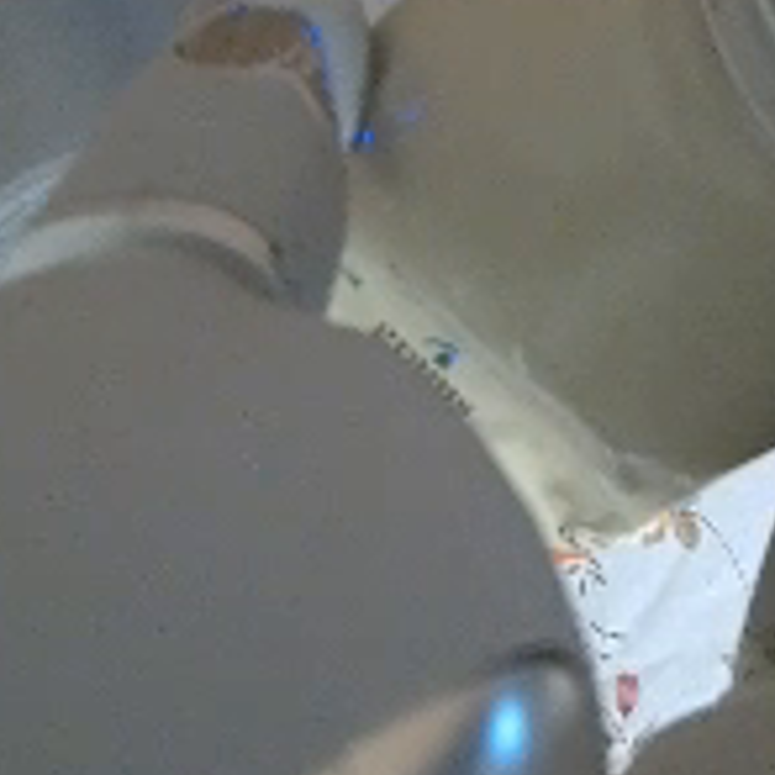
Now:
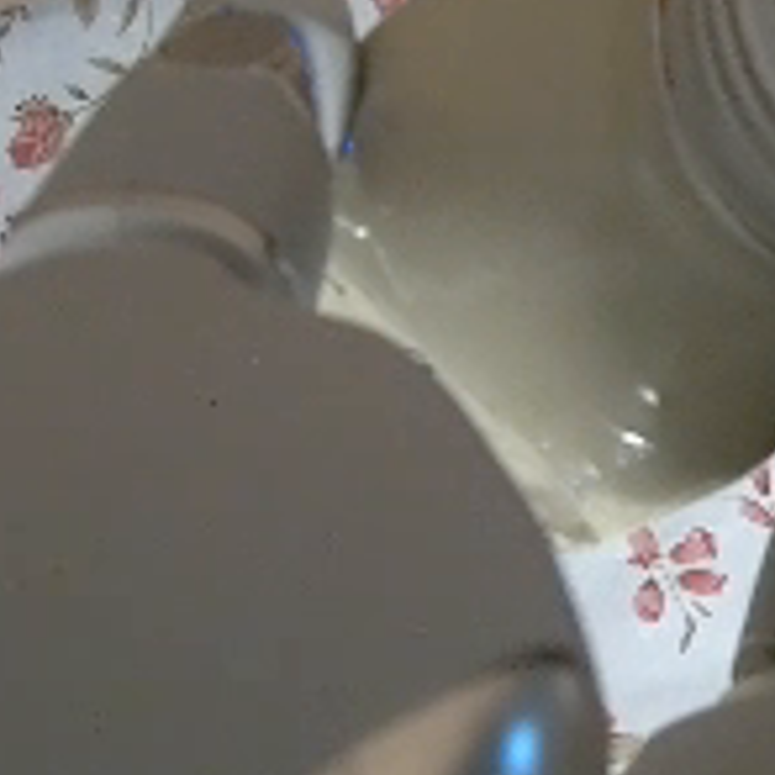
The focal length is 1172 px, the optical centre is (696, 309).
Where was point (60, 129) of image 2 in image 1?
hidden
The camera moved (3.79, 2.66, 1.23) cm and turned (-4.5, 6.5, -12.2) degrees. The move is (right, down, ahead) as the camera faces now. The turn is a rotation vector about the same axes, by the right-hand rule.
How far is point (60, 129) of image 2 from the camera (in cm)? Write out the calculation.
In image 1: hidden, so can't triangulate
Depth ≈ 67.5 cm
